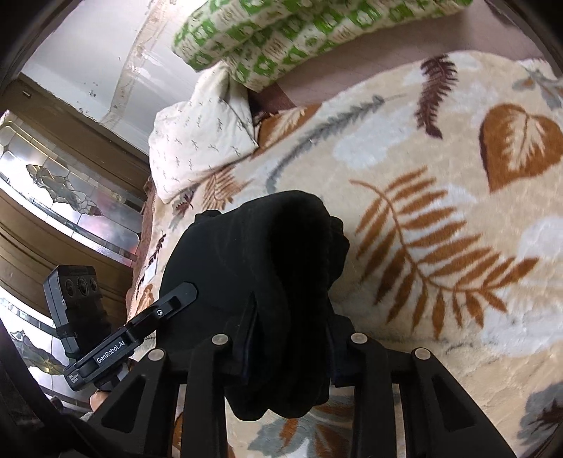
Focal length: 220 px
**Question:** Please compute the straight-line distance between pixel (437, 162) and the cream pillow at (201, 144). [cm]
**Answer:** roughly 42.3 cm

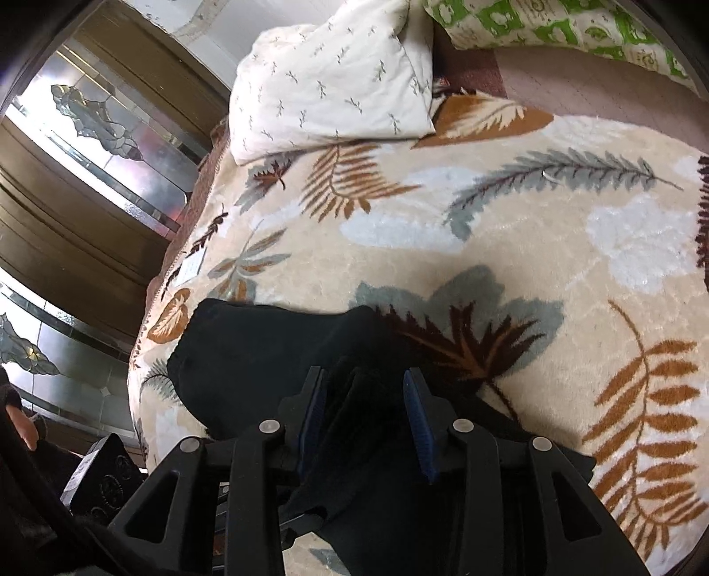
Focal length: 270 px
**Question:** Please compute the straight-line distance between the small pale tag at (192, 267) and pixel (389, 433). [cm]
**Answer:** roughly 43.9 cm

